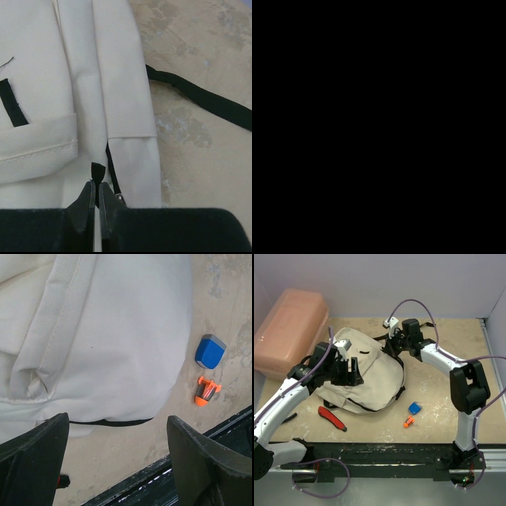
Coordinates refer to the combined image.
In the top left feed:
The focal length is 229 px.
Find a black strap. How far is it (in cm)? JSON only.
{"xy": [242, 117], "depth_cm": 27.0}
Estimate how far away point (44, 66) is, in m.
0.209
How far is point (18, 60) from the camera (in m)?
0.212
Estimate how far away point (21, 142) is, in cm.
17.0
